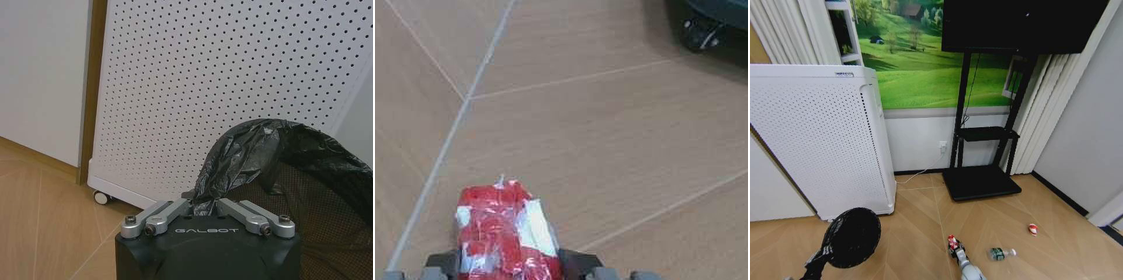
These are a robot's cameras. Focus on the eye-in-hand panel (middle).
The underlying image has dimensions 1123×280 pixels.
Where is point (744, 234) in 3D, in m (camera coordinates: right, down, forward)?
(0.123, 0.065, 0.326)

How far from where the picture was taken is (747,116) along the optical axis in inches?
17.75

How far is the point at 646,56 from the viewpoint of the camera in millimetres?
477

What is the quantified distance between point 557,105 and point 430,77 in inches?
3.99

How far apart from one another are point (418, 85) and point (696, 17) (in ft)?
1.016

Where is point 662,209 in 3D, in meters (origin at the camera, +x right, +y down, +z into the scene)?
(0.067, 0.047, 0.315)

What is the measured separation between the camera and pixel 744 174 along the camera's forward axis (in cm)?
38.0

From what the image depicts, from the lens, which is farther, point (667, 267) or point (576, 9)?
point (576, 9)

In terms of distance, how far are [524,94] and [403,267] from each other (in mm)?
181

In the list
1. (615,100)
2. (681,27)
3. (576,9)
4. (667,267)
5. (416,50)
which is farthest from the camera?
(681,27)

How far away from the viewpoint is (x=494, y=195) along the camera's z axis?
23.0cm

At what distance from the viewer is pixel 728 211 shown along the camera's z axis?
33.8 cm

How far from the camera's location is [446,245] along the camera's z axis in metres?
0.234

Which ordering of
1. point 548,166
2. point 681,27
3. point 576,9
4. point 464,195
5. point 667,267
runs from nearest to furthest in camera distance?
point 464,195
point 667,267
point 548,166
point 576,9
point 681,27

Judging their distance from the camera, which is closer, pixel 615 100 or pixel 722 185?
pixel 722 185

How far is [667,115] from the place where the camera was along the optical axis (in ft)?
1.334

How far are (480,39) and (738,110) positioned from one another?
0.824ft

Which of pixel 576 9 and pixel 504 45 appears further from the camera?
pixel 576 9

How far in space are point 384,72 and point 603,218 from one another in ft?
0.616

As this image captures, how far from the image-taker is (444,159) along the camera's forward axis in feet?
0.911

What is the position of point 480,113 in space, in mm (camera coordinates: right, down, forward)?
(-58, -20, 323)

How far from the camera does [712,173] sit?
366mm
